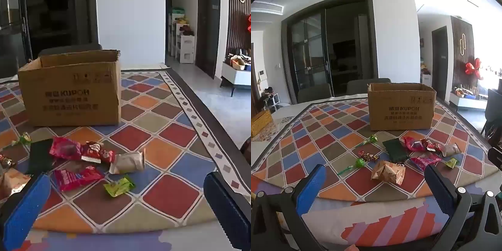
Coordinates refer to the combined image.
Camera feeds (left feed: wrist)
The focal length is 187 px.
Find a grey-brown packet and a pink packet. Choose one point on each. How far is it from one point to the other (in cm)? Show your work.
Grey-brown packet: at (128, 163), depth ≈ 29.6 cm
Pink packet: at (78, 178), depth ≈ 27.4 cm
Difference across the image ≈ 8.1 cm
Depth difference = 29.6 - 27.4 = 2.2 cm
Distance = sqrt(difference across the image^2 + depth difference^2) = sqrt(8.1^2 + 2.2^2) = 8.4 cm
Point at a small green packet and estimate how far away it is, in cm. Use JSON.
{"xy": [120, 187], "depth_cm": 26.1}
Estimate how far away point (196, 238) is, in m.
0.191
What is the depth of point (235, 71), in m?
2.042
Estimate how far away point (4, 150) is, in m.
0.355
